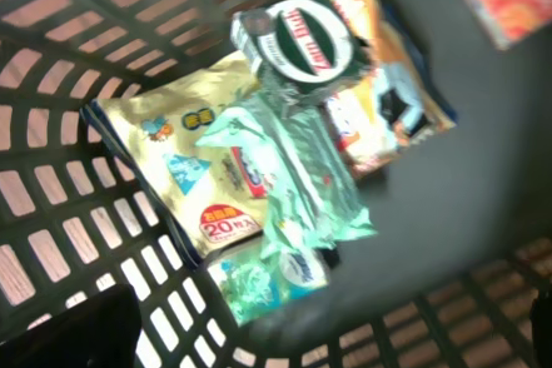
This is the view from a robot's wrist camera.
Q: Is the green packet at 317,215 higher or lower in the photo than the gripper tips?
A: higher
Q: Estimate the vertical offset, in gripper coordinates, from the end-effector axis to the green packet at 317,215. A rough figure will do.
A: down 6 cm
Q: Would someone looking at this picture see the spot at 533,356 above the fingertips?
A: no
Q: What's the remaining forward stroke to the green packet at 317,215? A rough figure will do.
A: 13 cm
